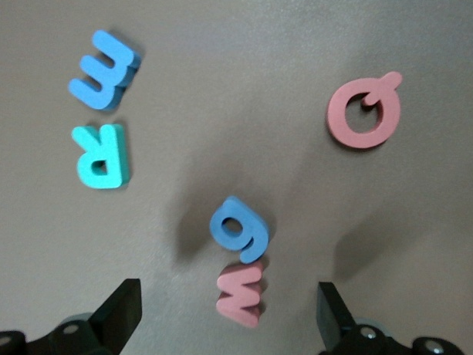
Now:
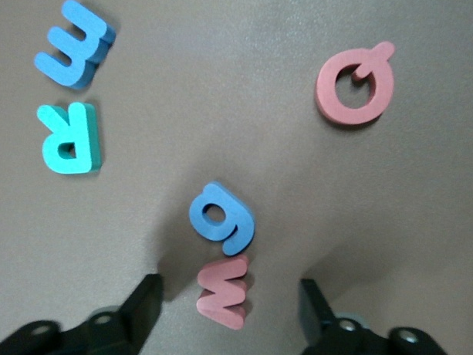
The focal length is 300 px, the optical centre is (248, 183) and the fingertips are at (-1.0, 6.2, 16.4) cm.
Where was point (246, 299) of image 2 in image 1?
[260, 301]
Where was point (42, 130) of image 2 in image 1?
[77, 149]
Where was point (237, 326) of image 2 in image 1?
[252, 325]
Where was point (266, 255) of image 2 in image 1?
[280, 261]
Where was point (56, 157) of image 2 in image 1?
[90, 174]
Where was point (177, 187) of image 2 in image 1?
[199, 201]
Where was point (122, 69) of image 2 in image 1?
[147, 92]
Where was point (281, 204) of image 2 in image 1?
[293, 217]
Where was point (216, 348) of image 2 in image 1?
[233, 342]
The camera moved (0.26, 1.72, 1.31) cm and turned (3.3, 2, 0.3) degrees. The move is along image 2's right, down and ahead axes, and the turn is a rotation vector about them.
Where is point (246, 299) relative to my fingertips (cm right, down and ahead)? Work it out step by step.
In image 1: (260, 301)
Lens distortion: small
Without the rotation = (260, 301) rotated by (-3.3, -2, -0.3) degrees = (250, 321)
Parallax in y = 321 − 299 = 22 px
Pixels from centre = 321 − 183 = 138 px
Depth = (focal length × move down − pixels from centre × move ahead) / parallax = (300 × 1.72 − 138 × 1.31) / 22 = (516 − 180.78) / 22 = 335.22 / 22 = 15.2 cm
Right of the camera = (x − centre x) × depth / focal length = (246 − 248) × 15.2 / 300 = -0.1 cm
Down from the camera = (y − centre y) × depth / focal length = (299 − 183) × 15.2 / 300 = 5.9 cm
From the fingertips = (right, down, depth) − fingertips = (-0.1, 5.9, 15.2) − (-1.0, 6.2, 16.4) = (0.9, -0.3, -1.2) cm
Between the fingers? yes
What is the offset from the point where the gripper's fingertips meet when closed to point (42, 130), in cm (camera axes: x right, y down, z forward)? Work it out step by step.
In image 1: (77, 149)
Lens distortion: small
Without the rotation = (77, 149) rotated by (-3.3, -2, -0.3) degrees = (64, 167)
Parallax in y = 167 − 130 = 37 px
Pixels from centre = 167 − 183 = -16 px
Depth = (focal length × move down − pixels from centre × move ahead) / parallax = (300 × 1.72 − (-16) × 1.31) / 37 = (516 − (-20.96)) / 37 = 536.96 / 37 = 14.5 cm
Right of the camera = (x − centre x) × depth / focal length = (42 − 248) × 14.5 / 300 = -10.0 cm
Down from the camera = (y − centre y) × depth / focal length = (130 − 183) × 14.5 / 300 = -2.6 cm
From the fingertips = (right, down, depth) − fingertips = (-10.0, -2.6, 14.5) − (-1.0, 6.2, 16.4) = (-9.0, -8.8, -1.9) cm
Between the fingers? no
